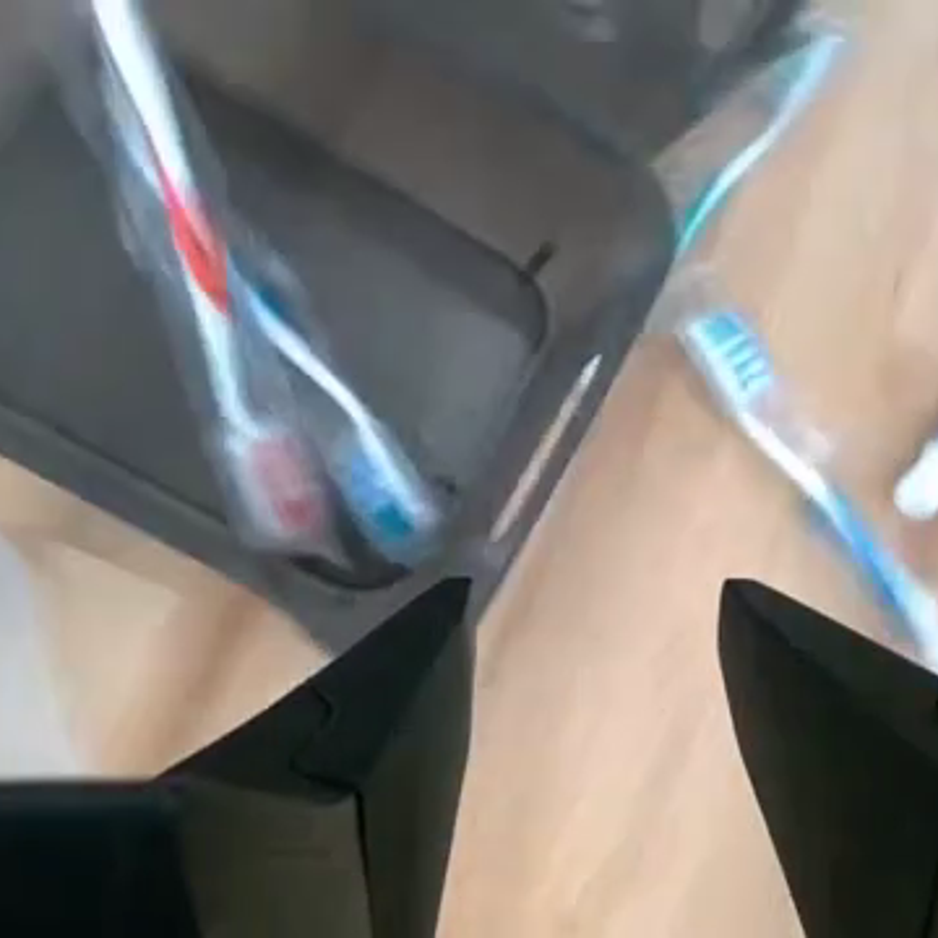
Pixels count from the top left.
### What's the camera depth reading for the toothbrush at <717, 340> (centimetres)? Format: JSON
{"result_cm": 28.2}

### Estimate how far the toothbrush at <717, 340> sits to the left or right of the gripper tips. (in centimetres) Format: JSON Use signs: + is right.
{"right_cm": 5.3}

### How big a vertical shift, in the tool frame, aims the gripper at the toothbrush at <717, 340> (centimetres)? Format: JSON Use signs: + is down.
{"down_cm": -0.2}

